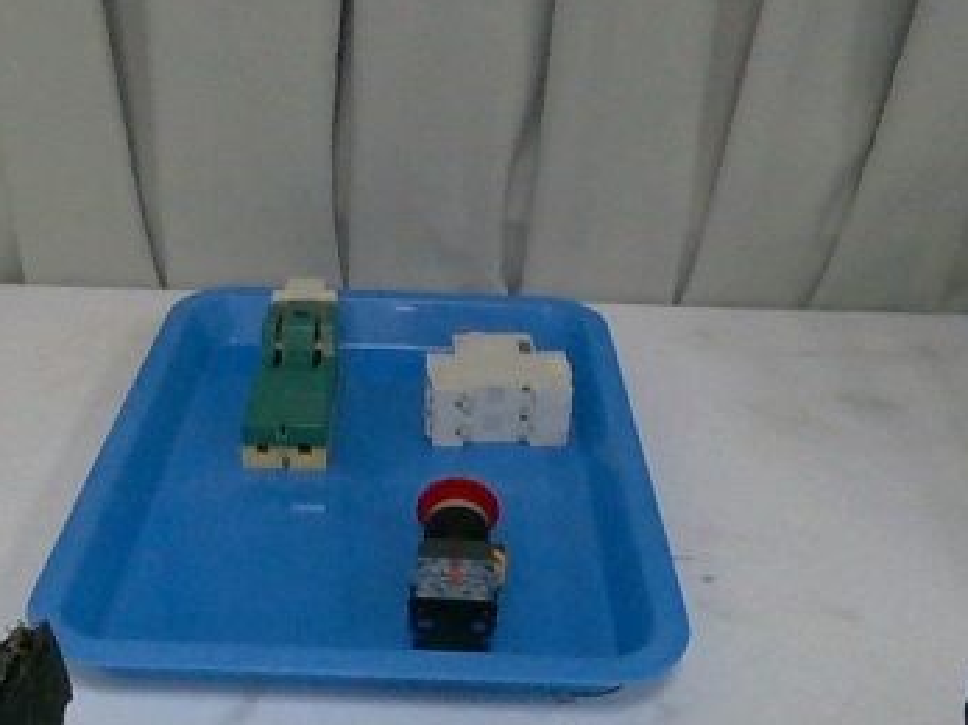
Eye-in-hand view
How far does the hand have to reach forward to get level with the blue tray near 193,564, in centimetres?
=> 33.3
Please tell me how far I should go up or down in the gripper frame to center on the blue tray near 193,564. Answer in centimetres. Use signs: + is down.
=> 25.2
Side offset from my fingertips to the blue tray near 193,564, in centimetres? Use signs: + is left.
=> 10.1
